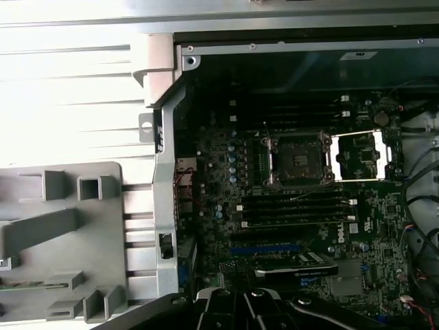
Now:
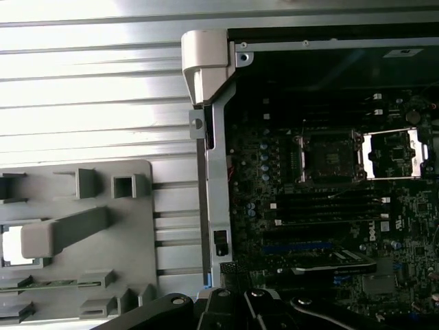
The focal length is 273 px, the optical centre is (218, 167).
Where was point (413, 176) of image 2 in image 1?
[378, 178]
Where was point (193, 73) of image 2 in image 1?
[142, 77]
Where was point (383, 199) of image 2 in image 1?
[350, 201]
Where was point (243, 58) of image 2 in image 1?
[190, 62]
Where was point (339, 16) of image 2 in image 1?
[310, 17]
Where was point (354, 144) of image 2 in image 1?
[323, 145]
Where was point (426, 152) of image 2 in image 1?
[389, 155]
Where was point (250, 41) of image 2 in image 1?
[196, 45]
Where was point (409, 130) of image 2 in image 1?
[374, 133]
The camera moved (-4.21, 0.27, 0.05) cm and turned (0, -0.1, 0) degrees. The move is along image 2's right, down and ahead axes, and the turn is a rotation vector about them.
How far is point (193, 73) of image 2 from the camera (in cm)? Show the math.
Match in image 1: (142, 77)
Lens distortion: small
Without the rotation = (142, 77) rotated by (0, 0.1, 0) degrees = (143, 77)
Shift in x = 143 - 193 = -50 px
Pixels from centre = 143 - 218 = -75 px
Depth = (focal length * move right - pixels from centre * move ahead) / shift = (273 * (-4.21) - (-75) * 0.05) / (-50) = (-1149.33 - (-3.75)) / (-50) = -1145.58 / (-50) = 22.9 cm
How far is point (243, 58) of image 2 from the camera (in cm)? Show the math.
Match in image 1: (190, 62)
Lens distortion: small
Without the rotation = (190, 62) rotated by (0, 0.1, 0) degrees = (190, 62)
Shift in x = 190 - 243 = -53 px
Pixels from centre = 190 - 218 = -28 px
Depth = (focal length * move right - pixels from centre * move ahead) / shift = (273 * (-4.21) - (-28) * 0.05) / (-53) = (-1149.33 - (-1.4)) / (-53) = -1147.93 / (-53) = 21.7 cm
